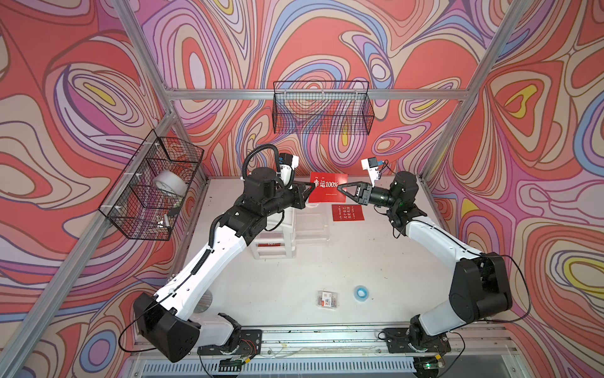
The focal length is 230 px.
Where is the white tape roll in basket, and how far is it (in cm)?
(164, 180), 76.7 cm
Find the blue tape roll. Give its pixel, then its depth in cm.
(361, 293), 84.6 cm
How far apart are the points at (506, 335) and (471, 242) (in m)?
0.319
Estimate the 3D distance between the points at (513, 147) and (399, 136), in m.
0.440
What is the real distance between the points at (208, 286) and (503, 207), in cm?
92.2
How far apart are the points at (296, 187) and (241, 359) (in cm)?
56.7
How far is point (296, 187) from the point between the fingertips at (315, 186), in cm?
11.1
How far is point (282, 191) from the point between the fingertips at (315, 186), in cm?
12.7
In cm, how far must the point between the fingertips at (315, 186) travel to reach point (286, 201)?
13.1
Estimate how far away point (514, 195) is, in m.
0.726
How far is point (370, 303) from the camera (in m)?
0.836
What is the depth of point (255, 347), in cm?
73.3
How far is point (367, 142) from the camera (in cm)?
111.7
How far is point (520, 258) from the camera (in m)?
0.711
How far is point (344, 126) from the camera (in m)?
1.054
